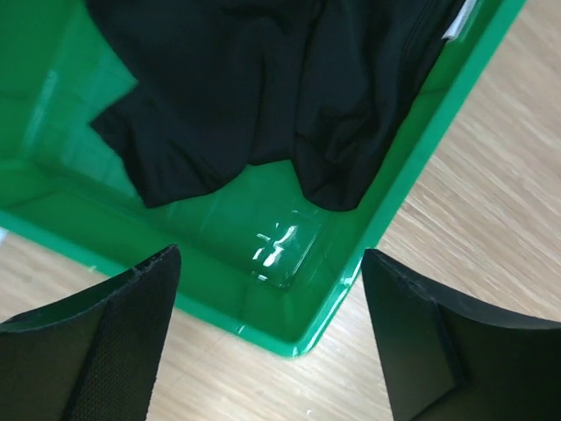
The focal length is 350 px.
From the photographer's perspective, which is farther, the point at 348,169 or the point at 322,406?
the point at 322,406

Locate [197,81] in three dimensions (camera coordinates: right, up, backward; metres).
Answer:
(-0.052, 0.081, -0.212)

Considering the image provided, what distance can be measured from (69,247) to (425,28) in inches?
9.64

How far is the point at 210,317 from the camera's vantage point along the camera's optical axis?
0.680 feet

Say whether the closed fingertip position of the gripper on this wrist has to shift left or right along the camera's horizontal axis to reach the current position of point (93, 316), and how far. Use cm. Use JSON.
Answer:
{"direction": "left", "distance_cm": 3.9}

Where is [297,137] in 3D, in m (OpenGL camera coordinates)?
(0.011, 0.049, -0.225)

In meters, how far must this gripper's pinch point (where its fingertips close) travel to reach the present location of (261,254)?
0.115

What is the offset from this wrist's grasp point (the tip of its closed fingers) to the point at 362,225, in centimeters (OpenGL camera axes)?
(5.2, 1.0, -5.7)

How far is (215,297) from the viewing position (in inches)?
8.52

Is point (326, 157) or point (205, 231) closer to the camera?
point (326, 157)

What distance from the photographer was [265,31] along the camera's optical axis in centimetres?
20.3

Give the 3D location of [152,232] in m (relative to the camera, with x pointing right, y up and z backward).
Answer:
(-0.093, -0.015, -0.248)

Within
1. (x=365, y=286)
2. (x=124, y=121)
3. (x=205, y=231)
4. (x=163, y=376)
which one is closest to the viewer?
(x=365, y=286)

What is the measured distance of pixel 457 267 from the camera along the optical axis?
0.899ft

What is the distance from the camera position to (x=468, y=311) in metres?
0.080

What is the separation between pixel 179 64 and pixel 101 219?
0.374 feet

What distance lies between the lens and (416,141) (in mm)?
191

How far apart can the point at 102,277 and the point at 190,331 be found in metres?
0.080

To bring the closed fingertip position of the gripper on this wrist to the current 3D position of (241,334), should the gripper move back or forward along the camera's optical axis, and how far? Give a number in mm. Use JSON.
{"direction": "forward", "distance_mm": 61}

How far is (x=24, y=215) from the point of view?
19.4 cm

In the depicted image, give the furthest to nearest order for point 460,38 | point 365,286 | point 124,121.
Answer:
point 124,121
point 460,38
point 365,286

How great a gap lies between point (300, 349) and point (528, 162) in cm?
22.0

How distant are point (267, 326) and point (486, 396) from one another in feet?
0.535

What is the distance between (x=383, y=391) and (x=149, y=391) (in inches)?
9.66

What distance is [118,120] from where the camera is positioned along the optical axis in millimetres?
228

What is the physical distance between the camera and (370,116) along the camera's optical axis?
0.219m

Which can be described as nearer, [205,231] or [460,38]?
[460,38]
